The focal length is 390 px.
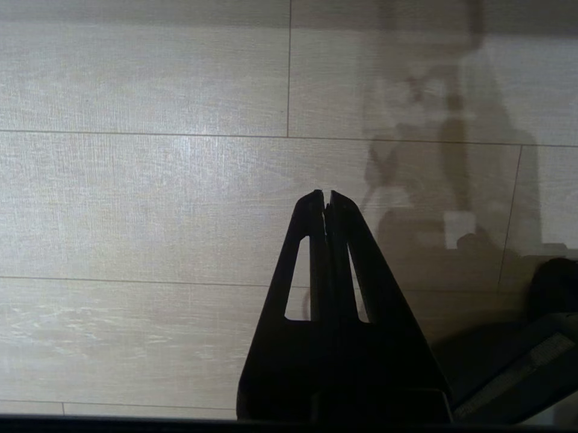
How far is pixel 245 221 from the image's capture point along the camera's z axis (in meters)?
0.506

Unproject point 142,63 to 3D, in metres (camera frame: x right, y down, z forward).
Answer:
(-0.173, -0.182, 0.466)

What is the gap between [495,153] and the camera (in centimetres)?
47.9

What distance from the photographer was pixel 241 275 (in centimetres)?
52.3

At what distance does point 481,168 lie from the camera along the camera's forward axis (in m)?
0.484

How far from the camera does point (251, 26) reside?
1.489 feet

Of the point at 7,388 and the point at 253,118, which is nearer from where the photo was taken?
the point at 253,118

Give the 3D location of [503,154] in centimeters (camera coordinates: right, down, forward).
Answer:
(26.3, -7.7, 47.9)

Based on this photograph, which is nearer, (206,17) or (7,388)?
(206,17)

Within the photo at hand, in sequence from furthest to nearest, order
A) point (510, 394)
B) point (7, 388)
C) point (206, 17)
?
point (7, 388)
point (206, 17)
point (510, 394)

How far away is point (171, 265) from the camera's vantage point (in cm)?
52.3

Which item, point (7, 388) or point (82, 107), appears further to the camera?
point (7, 388)

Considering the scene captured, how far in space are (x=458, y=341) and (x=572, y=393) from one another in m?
0.265

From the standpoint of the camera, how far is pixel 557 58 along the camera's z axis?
452 mm

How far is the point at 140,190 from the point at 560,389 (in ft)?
1.551

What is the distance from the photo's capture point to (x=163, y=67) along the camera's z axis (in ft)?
1.530

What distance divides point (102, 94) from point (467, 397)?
0.512 meters

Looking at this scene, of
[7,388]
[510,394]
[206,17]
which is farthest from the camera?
[7,388]

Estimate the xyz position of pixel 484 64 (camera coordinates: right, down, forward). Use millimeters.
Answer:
(228, -178, 456)

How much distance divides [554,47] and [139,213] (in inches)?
21.16

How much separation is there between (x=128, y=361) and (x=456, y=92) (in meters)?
0.564

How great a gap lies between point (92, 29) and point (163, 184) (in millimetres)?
195

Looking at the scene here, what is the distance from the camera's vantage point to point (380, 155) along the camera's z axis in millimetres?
484
